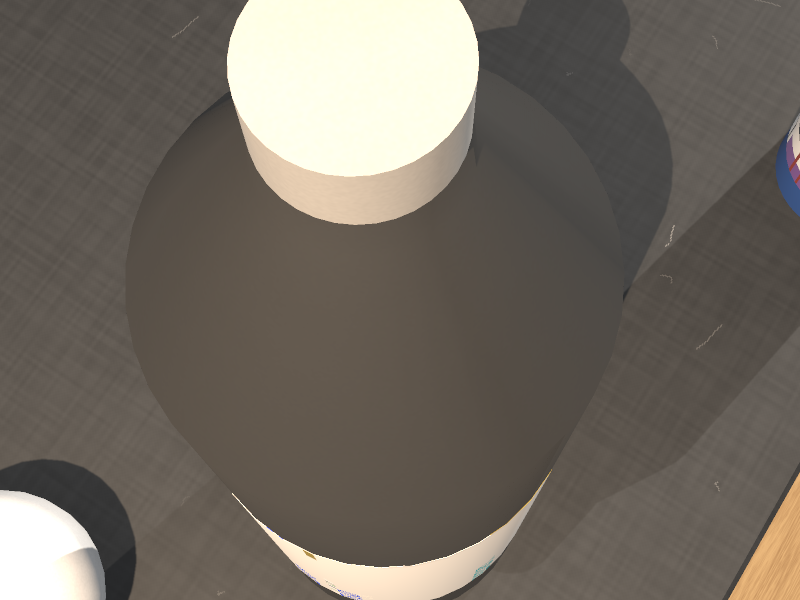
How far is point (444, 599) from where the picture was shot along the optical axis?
0.422m

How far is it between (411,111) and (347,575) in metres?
0.191

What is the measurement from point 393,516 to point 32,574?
0.204 metres

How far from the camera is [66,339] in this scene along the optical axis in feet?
1.540

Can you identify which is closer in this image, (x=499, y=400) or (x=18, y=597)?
(x=499, y=400)

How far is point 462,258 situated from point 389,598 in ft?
0.703

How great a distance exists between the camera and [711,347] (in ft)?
1.527

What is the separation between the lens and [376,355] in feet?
0.621

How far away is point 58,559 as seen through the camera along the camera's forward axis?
393mm

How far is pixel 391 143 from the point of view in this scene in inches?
5.99

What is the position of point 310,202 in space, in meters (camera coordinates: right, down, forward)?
(-0.011, -0.012, 0.162)

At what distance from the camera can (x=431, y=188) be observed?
0.163 m

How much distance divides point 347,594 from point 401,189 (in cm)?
25.3

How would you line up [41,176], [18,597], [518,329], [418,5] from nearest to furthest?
[418,5] → [518,329] → [18,597] → [41,176]

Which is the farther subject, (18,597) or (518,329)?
(18,597)

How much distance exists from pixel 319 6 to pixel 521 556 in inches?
12.45

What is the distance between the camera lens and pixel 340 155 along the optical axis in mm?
152

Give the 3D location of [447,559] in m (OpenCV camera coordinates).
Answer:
(0.011, 0.059, 0.297)

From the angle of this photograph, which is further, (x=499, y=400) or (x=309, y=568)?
(x=309, y=568)

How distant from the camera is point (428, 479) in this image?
8.32 inches

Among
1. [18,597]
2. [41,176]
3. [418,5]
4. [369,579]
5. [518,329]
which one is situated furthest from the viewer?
[41,176]

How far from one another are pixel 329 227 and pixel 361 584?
19.0cm

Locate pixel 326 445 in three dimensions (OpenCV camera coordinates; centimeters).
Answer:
(-1.1, 2.3, 20.5)
